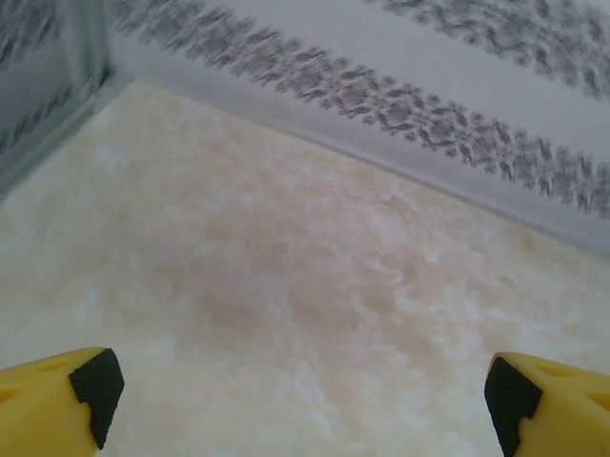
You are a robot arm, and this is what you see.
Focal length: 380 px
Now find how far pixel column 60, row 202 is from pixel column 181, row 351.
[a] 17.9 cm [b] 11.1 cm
[a]

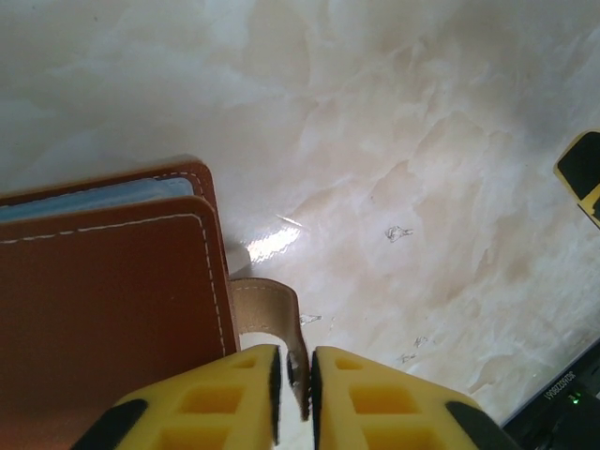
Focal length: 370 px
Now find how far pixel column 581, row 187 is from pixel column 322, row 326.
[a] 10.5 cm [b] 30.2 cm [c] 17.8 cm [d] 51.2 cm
[a]

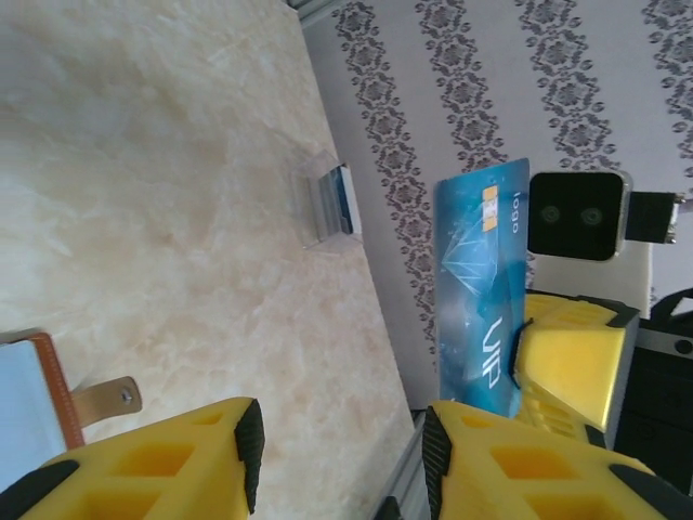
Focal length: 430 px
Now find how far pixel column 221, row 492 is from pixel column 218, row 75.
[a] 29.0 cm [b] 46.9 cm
[b]

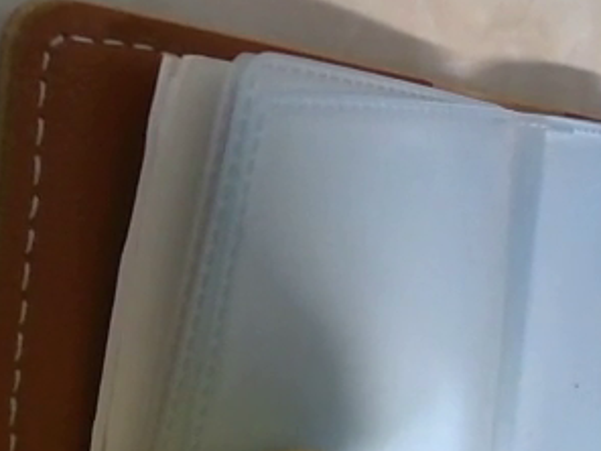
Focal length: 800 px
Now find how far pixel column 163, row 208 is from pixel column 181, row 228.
0.3 cm.

